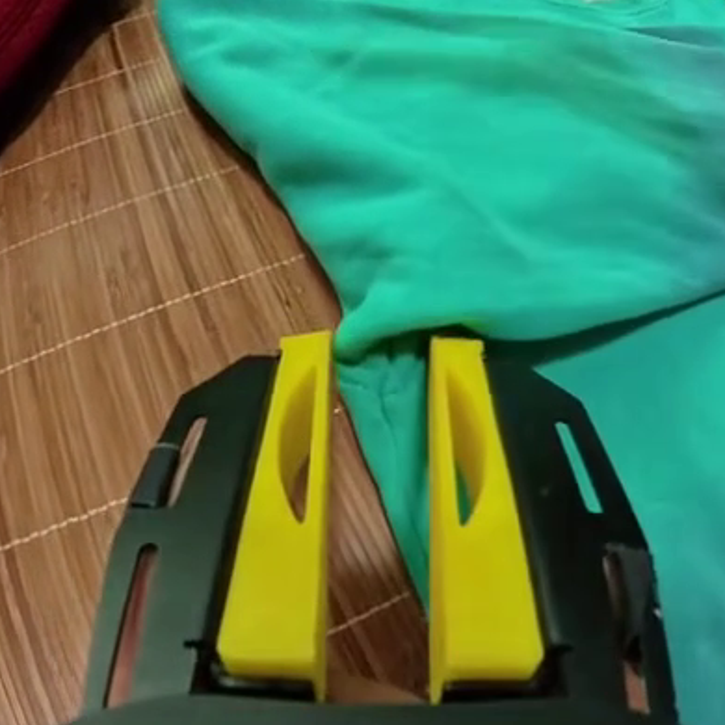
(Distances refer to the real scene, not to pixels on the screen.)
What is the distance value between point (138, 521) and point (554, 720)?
0.218 ft

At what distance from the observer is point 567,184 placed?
0.211 metres

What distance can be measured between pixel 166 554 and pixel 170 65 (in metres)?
0.290

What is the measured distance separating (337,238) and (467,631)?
0.160 metres

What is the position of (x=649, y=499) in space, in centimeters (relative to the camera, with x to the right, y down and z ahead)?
(10.5, 5.0, 17.1)

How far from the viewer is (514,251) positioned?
0.195 m

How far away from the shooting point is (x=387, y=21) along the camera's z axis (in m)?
0.285

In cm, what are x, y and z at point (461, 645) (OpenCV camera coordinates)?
(1.3, 3.8, 6.4)

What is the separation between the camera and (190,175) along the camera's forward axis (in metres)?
0.229

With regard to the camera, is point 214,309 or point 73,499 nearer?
point 73,499

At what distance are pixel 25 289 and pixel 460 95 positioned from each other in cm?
22.5

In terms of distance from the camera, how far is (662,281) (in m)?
0.203

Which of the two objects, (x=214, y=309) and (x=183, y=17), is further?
(x=183, y=17)

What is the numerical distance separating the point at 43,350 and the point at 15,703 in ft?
0.429

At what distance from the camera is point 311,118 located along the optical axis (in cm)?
22.6

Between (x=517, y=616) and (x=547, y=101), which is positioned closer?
(x=517, y=616)

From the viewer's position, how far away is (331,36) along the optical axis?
10.54 inches

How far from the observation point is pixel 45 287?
198 millimetres

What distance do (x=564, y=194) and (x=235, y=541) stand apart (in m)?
0.196

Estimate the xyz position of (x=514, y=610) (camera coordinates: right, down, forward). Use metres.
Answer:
(0.021, 0.035, 0.068)

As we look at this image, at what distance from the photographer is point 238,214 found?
0.221m

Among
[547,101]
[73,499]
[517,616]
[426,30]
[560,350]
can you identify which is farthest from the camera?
[426,30]

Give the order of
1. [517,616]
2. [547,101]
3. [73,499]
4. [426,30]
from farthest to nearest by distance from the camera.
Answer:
1. [426,30]
2. [547,101]
3. [73,499]
4. [517,616]
